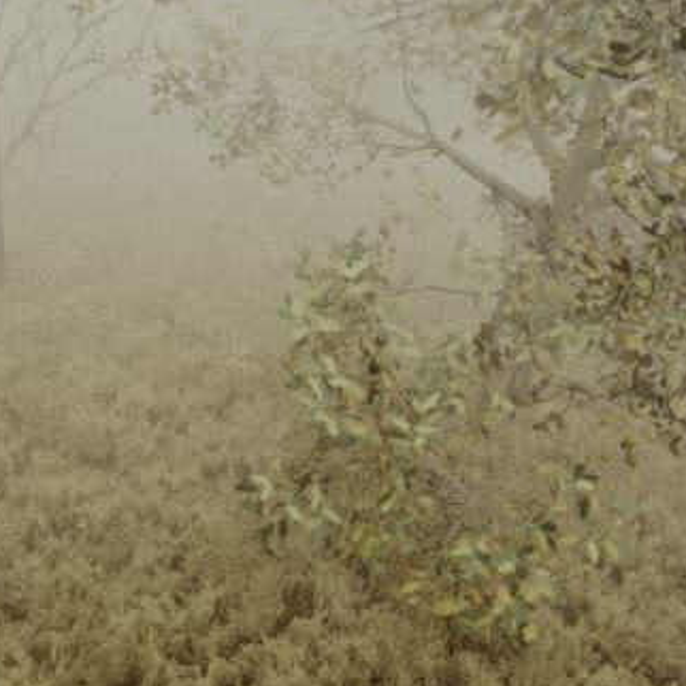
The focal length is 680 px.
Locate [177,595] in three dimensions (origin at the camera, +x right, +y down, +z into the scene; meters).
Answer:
(-1.56, 2.45, 6.94)

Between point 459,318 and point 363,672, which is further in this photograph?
point 459,318

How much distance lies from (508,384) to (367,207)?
879cm

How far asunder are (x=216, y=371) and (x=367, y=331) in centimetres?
424

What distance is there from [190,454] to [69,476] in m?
1.43

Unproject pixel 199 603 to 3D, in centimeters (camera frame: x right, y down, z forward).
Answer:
(-129, 241, 659)

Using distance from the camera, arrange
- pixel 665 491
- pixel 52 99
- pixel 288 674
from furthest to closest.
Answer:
1. pixel 52 99
2. pixel 665 491
3. pixel 288 674

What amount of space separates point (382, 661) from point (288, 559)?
1.54 metres

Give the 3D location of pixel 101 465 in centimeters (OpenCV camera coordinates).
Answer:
(-283, 145, 857)

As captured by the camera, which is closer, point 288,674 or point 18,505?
point 288,674

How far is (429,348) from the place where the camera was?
444 inches

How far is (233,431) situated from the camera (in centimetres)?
905

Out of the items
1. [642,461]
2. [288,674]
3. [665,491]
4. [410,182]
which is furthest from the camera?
[410,182]

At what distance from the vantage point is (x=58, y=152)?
65.7 feet

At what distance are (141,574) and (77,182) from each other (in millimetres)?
12663

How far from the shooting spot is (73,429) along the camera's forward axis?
27.4 ft

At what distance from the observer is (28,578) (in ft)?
21.6

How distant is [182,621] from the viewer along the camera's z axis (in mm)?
6107

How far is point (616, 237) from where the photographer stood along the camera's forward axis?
5.00 m

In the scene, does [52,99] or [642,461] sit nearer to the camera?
[642,461]

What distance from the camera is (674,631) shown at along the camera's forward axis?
20.8ft

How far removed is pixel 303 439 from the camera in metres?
8.86

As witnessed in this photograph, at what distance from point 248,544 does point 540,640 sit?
301cm
